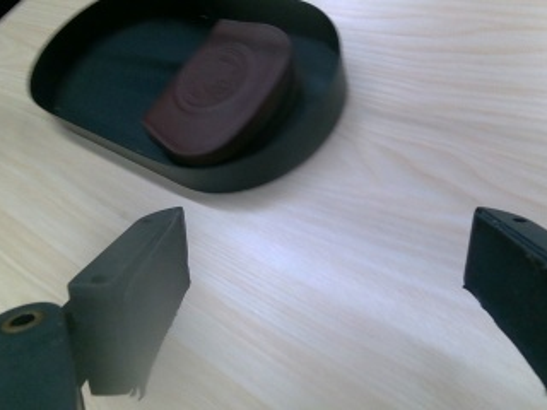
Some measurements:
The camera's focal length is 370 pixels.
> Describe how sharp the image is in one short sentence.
The image is soft and slightly blurry.
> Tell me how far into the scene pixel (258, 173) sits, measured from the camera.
22.2 centimetres
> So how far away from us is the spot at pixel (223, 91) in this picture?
24.1 centimetres
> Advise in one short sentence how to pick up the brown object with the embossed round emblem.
Grip it by its opposite sides and lift it straight up so it clears the raised rim around it.
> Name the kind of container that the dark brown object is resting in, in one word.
Tray
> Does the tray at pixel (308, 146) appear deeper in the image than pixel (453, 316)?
Yes
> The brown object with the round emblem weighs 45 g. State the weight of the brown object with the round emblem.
45 g
